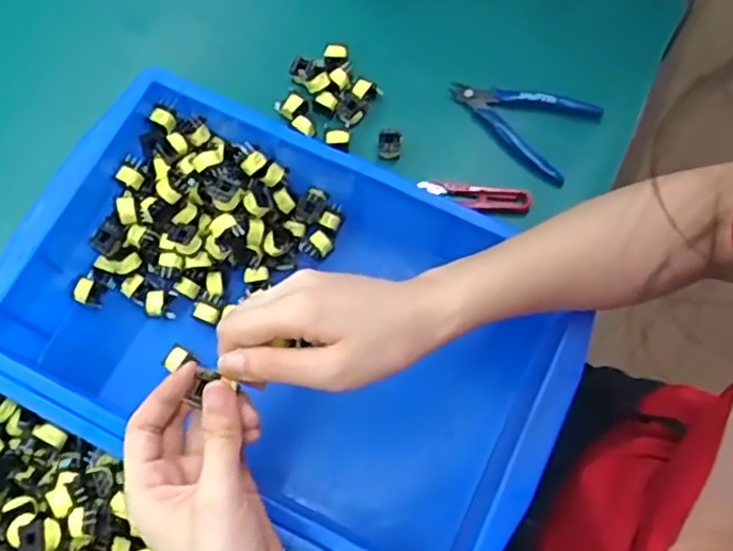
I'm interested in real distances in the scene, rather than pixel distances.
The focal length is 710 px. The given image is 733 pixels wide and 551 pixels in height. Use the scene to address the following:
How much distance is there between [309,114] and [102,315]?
0.23 meters

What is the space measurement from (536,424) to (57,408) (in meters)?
0.30

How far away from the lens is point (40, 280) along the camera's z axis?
0.48 m

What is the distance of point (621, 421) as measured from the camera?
606 mm

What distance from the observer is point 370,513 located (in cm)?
49.2

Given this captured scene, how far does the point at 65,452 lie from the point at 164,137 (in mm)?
225

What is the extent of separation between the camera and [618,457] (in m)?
0.55

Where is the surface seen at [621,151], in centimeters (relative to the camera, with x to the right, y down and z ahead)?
(28.4, -13.8, 78.7)

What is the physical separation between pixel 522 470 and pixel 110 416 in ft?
0.83

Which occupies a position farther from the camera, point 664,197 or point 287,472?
point 287,472

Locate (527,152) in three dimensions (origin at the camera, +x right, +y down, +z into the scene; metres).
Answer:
(0.129, -0.099, 0.567)

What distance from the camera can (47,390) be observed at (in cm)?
43.6

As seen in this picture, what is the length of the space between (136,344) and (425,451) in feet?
0.75

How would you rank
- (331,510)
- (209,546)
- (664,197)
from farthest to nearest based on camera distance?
1. (331,510)
2. (664,197)
3. (209,546)

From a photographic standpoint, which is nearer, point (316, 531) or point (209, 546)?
point (209, 546)

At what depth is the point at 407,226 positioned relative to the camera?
547 mm

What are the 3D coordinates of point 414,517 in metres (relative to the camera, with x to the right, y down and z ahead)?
(0.033, 0.168, 0.492)

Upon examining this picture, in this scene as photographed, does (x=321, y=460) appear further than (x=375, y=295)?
Yes

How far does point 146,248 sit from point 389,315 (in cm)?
22.8

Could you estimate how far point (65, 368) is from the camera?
515 millimetres

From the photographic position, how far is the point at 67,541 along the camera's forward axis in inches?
16.12

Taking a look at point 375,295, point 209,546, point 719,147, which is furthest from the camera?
point 719,147

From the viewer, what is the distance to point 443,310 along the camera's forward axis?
1.273 feet
